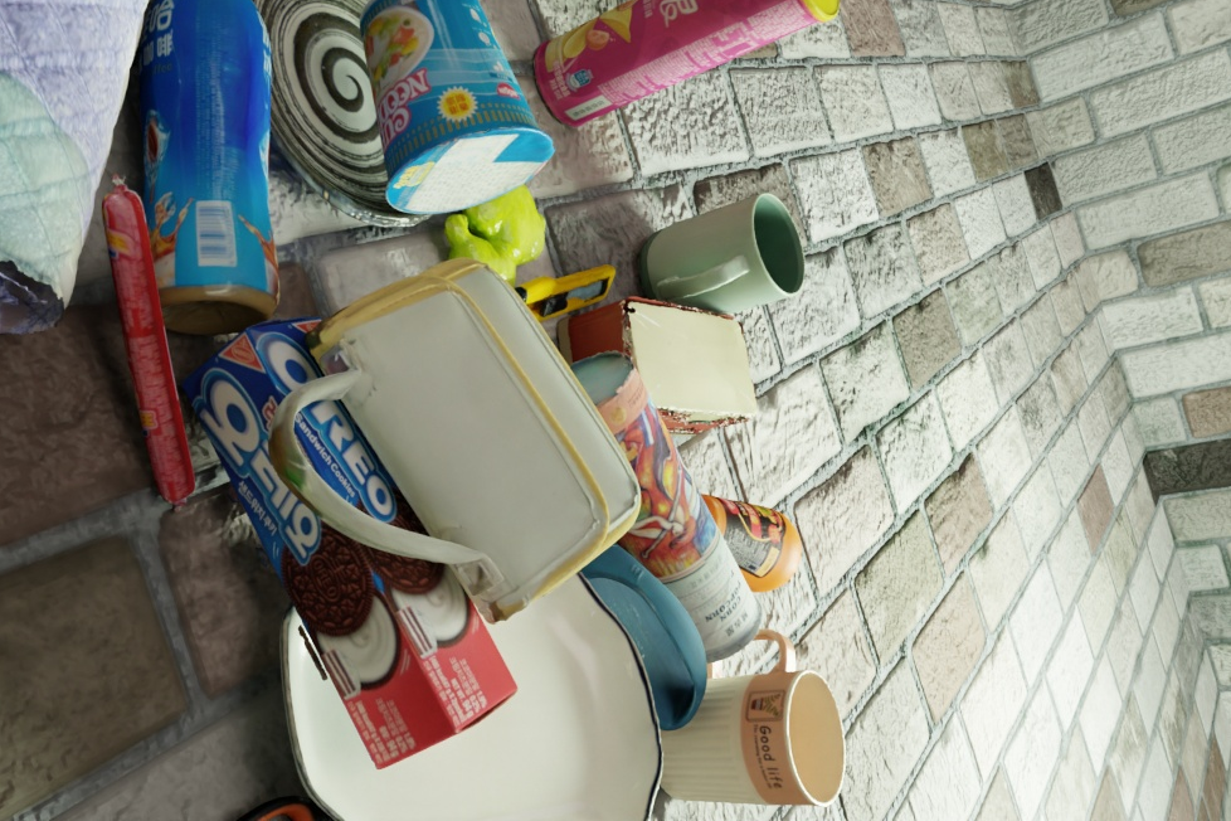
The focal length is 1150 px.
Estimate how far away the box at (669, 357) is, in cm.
83.8
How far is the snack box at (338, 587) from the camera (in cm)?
54.0
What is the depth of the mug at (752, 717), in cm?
77.7
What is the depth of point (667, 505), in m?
0.72
